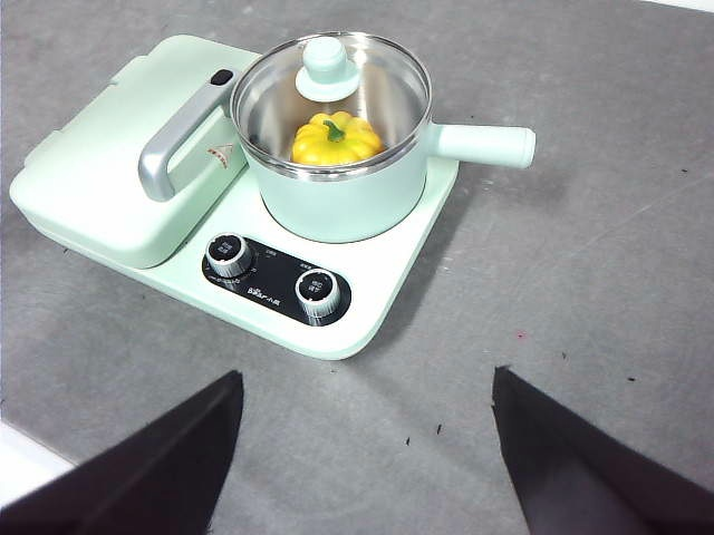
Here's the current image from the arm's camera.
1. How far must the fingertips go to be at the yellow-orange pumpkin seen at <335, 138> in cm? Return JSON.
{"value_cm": 32.8}
